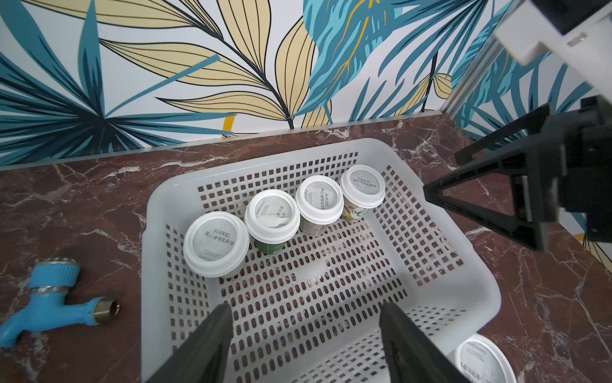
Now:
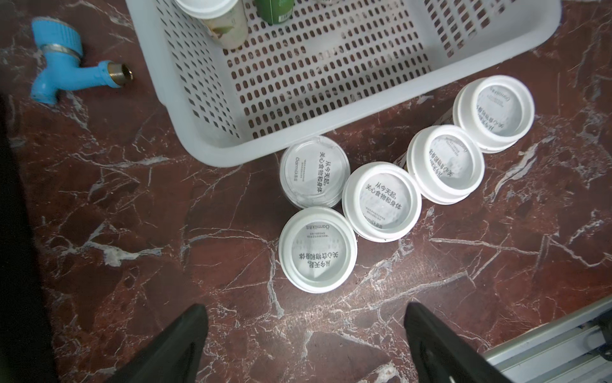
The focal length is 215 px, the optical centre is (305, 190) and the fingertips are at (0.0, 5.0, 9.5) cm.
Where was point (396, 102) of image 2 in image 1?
out of view
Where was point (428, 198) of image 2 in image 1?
out of view
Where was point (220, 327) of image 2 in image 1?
out of view
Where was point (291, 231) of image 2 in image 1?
out of view
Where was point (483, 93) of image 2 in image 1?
[463, 348]
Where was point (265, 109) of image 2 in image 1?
[254, 345]
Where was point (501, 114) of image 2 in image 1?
[485, 370]
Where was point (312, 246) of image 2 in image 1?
out of view
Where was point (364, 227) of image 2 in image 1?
out of view
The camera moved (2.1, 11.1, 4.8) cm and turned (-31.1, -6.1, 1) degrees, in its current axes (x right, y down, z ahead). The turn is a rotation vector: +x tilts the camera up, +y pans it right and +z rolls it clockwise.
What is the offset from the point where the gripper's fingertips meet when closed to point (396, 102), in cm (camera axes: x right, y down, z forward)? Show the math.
Match in image 1: out of view, so can't triangulate
Depth by eye ~ 17.5 cm
Right of the camera ~ 7.4 cm
Down from the camera ~ -6.7 cm
Offset = (right, down, depth) - fingertips = (7.4, -6.7, 17.5) - (0.0, 5.0, 9.5) = (7.4, -11.7, 8.0) cm
Would closing now pinch that exact spot? no
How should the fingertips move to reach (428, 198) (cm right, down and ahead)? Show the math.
Match in image 1: out of view, so can't triangulate
Depth by eye ~ 20.1 cm
Right of the camera = (x - centre x) * depth / focal length = (428 - 305) * 20.1 / 215 = 11.5 cm
Down from the camera = (y - centre y) * depth / focal length = (198 - 190) * 20.1 / 215 = 0.7 cm
Offset = (right, down, depth) - fingertips = (11.5, 0.7, 20.1) - (0.0, 5.0, 9.5) = (11.5, -4.3, 10.6) cm
Would closing now pinch that exact spot? no
